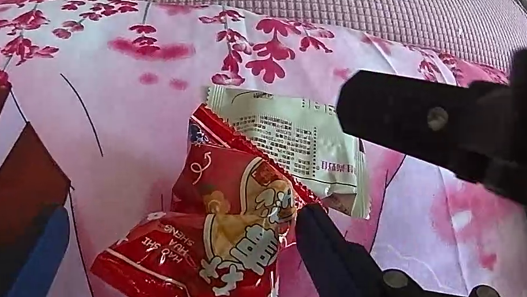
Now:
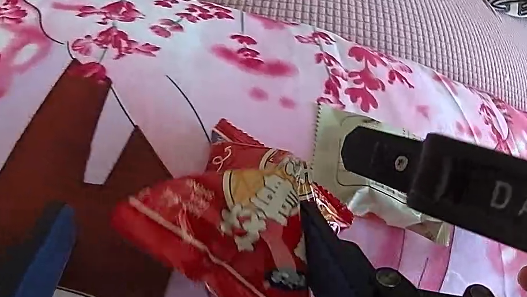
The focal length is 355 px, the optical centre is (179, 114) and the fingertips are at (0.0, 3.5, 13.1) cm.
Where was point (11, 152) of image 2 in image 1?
out of view
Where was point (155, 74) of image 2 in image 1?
[51, 73]
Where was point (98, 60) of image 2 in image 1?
[3, 68]
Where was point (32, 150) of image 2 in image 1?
out of view
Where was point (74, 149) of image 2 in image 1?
out of view
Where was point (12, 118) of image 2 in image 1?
out of view
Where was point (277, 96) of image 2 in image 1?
[168, 78]
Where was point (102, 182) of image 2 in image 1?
out of view
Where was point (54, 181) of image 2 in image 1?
out of view
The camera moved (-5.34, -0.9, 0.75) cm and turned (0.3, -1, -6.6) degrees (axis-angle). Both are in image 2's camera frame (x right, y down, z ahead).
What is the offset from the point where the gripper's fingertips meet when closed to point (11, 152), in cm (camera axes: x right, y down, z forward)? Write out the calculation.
Same point in image 1: out of view, so can't triangulate
Depth ≈ 14.3 cm
Right of the camera ≈ -7.4 cm
Down from the camera ≈ 1.7 cm
From the fingertips = (right, down, depth) - fingertips = (-7.4, 1.7, 14.3) - (0.0, 3.5, 13.1) = (-7.4, -1.8, 1.2) cm
If I closed now, would that point be between the fingertips? no
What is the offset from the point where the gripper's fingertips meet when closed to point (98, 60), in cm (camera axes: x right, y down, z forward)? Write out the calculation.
Same point in image 1: (3, 68)
Lens distortion: too large to triangulate
Depth ≈ 18.5 cm
Right of the camera = (x - centre x) * depth / focal length = (98 - 179) * 18.5 / 355 = -4.2 cm
Down from the camera = (y - centre y) * depth / focal length = (60 - 114) * 18.5 / 355 = -2.8 cm
From the fingertips = (right, down, depth) - fingertips = (-4.2, -2.8, 18.5) - (0.0, 3.5, 13.1) = (-4.2, -6.3, 5.4) cm
If I closed now, would that point be between the fingertips? no
